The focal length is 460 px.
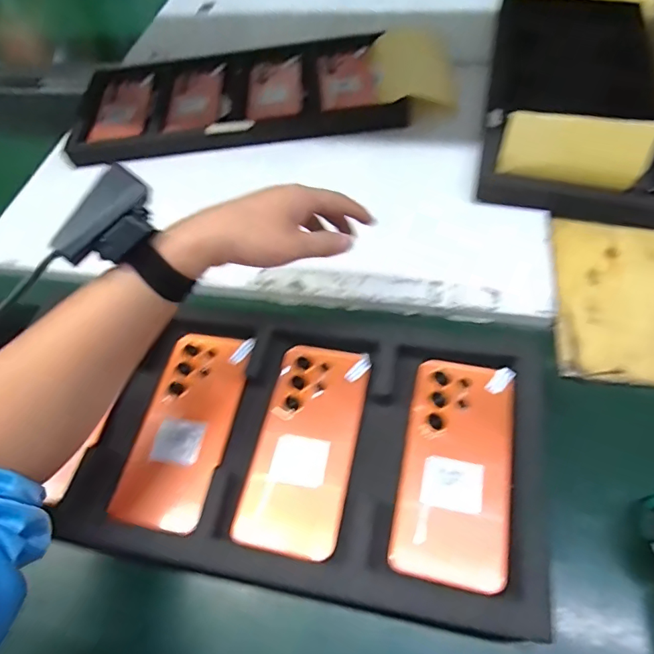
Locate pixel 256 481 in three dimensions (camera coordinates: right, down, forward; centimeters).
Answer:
(-5.6, 12.4, 37.1)

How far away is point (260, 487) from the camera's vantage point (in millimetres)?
368

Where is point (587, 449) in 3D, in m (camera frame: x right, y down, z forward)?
(0.232, 0.109, 0.411)

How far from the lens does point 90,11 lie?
108.2 centimetres

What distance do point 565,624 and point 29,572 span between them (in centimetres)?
43.2

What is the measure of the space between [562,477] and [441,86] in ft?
1.835

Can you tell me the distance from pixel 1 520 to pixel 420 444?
0.286 m

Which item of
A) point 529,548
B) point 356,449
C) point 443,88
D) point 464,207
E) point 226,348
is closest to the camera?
point 529,548

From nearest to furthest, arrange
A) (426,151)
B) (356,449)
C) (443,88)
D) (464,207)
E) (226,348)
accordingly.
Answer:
(356,449), (226,348), (464,207), (426,151), (443,88)

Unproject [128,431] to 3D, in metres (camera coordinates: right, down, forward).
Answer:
(-0.176, 0.093, 0.411)

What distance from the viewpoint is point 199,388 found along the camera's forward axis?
0.422 m

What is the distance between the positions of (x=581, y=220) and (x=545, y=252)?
7.7 centimetres

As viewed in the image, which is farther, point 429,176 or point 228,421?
point 429,176

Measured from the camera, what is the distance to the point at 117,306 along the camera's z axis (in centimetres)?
30.5

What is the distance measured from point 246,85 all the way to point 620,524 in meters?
0.726

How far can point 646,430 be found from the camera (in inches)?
16.32

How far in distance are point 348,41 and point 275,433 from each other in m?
0.666

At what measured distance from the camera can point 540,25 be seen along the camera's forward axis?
0.709 m

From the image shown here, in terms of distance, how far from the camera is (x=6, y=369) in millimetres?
292

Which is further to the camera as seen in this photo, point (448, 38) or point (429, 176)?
point (448, 38)

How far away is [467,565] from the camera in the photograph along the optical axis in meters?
0.327

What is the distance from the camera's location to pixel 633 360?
17.34 inches

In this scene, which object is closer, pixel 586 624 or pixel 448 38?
pixel 586 624
